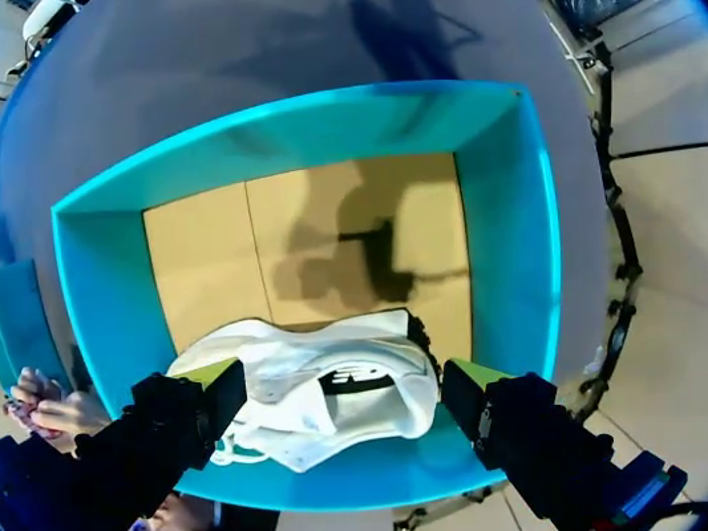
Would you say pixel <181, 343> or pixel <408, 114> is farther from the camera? pixel <181, 343>
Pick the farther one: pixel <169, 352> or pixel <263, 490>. pixel <169, 352>
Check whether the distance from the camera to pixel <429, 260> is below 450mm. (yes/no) yes
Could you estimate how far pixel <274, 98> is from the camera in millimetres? about 250mm
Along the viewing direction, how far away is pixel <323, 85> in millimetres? about 248mm
